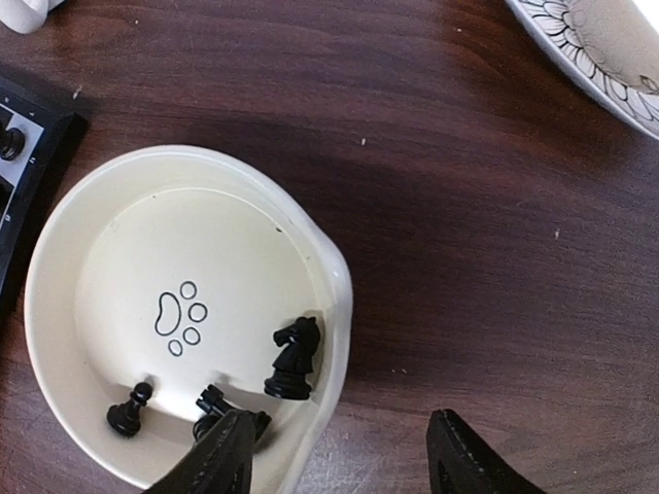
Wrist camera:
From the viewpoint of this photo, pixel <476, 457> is 0.06 meters away.
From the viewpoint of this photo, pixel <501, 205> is 0.15 meters away.
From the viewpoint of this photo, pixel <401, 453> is 0.14 meters away.
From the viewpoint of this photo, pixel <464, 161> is 0.15 meters away.
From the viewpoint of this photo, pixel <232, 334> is 0.13 meters away.
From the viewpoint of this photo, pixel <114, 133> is 0.14 meters away.
